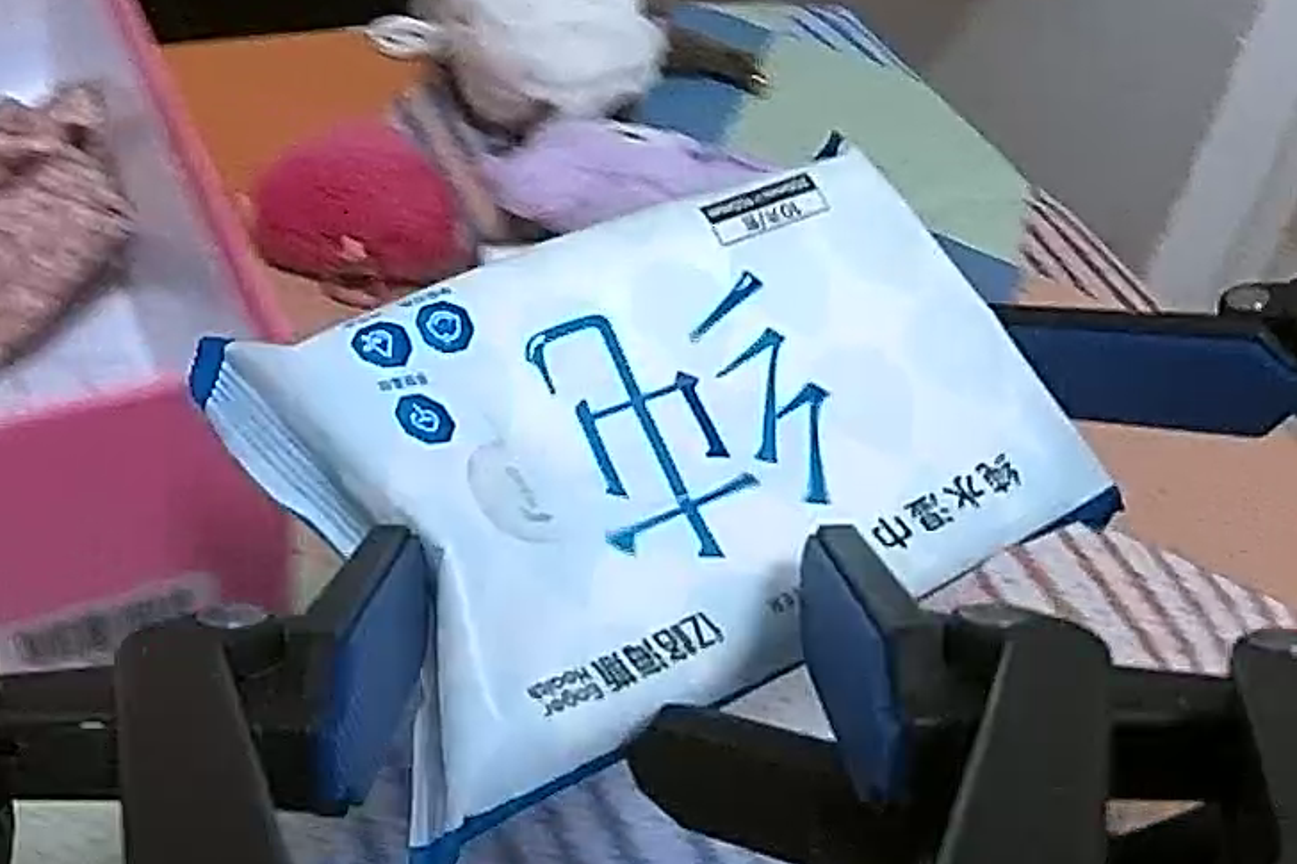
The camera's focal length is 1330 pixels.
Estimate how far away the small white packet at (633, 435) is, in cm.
19.0
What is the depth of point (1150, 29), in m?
0.964
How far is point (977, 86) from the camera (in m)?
1.187
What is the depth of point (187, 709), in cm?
8.7
